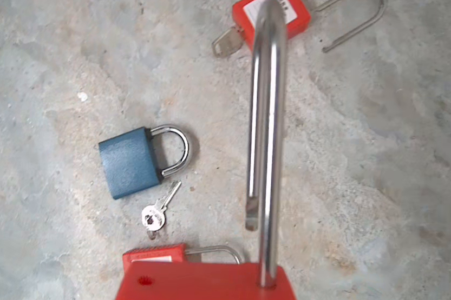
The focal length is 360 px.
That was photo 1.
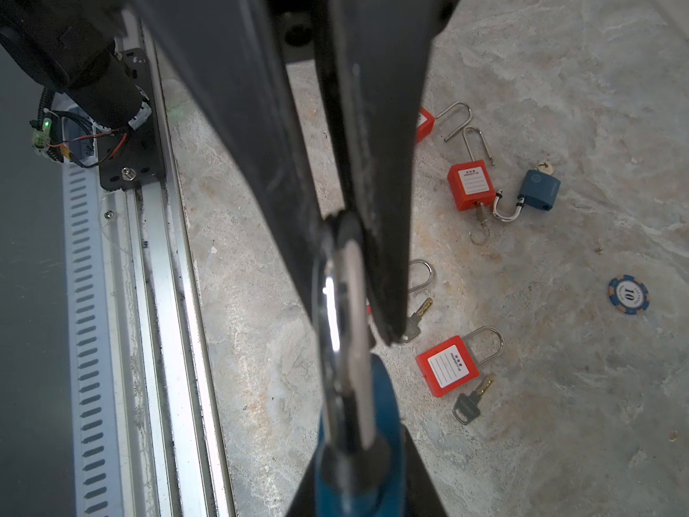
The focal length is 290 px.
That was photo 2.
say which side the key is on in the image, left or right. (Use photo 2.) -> Right
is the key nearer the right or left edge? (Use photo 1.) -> Left
